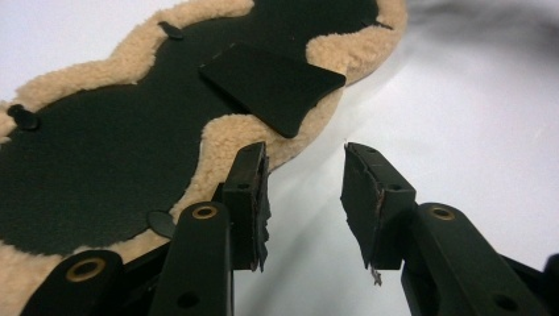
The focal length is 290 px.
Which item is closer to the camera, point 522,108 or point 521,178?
point 521,178

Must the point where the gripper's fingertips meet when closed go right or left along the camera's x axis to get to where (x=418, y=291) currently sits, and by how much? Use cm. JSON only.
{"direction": "right", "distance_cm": 2.3}

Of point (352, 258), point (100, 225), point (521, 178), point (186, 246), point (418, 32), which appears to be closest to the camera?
point (186, 246)

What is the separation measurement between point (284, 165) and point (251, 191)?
0.276 ft

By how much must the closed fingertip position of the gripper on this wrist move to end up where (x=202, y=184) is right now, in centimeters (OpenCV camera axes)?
(-4.1, 0.9, 0.6)

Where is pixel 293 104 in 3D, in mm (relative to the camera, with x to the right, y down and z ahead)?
(7, -26, 138)

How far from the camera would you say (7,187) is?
0.388 ft

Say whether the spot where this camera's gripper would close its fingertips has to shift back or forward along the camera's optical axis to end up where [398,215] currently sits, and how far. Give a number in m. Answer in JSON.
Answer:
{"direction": "back", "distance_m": 0.036}

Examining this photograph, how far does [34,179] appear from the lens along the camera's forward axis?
12.1 centimetres

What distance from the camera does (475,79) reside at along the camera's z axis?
8.00 inches

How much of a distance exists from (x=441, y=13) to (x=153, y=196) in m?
0.27

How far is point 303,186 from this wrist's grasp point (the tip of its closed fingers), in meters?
0.04

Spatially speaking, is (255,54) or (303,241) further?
(255,54)

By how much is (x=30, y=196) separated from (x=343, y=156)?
0.483 feet

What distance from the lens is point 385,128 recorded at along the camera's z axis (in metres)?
0.18

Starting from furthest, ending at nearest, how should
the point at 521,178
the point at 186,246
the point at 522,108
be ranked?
the point at 522,108
the point at 521,178
the point at 186,246

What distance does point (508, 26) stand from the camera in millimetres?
240

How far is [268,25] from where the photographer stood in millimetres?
185

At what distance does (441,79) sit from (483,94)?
2.9 cm

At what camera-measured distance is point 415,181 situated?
15.7cm

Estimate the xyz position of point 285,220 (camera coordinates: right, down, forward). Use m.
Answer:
(0.003, 0.031, 0.142)

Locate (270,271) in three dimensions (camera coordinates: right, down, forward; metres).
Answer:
(-0.004, 0.051, 0.129)

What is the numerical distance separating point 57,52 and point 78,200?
0.15 m

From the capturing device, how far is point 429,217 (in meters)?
0.07

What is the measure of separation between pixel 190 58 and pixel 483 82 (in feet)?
0.66

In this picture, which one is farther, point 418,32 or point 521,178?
point 418,32

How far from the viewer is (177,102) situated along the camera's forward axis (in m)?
0.15
